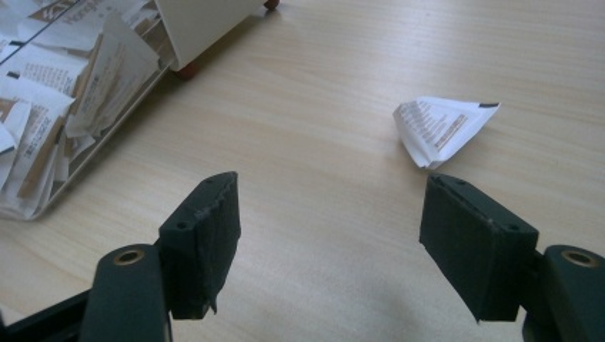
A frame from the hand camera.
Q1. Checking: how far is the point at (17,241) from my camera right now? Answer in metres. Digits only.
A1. 0.148

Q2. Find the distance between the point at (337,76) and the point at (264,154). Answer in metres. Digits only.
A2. 0.087

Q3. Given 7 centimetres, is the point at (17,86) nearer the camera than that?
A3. no

